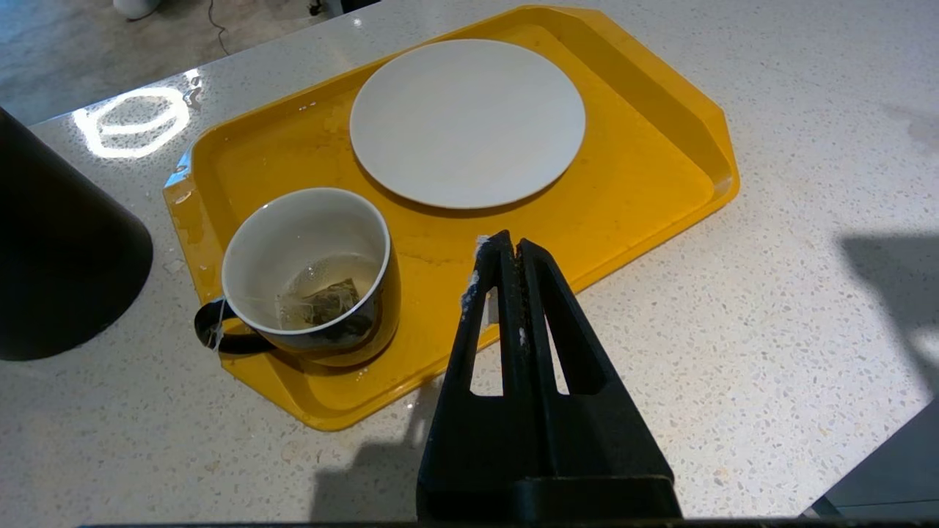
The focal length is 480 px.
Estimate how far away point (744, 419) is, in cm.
30.6
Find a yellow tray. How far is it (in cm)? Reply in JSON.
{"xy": [645, 169], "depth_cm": 40.8}
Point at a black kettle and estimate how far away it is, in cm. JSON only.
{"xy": [59, 248], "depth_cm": 29.8}
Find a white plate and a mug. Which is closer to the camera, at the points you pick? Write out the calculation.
White plate: pixel (466, 122), depth ≈ 42.6 cm
Mug: pixel (308, 279), depth ≈ 31.4 cm
Depths: 31.4 < 42.6
Closer to the camera: mug
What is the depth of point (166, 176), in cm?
41.5
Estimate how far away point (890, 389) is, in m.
0.315
